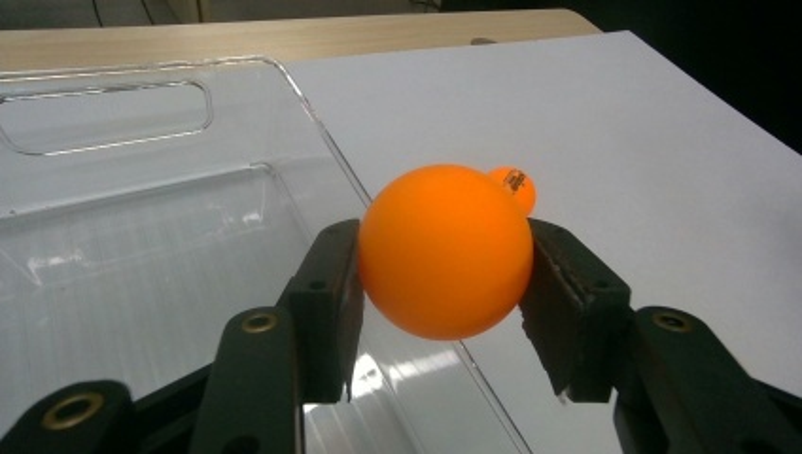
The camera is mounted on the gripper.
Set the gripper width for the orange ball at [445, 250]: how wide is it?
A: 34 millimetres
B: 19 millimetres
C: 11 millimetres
A
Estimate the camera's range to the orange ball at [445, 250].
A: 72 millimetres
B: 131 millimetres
A
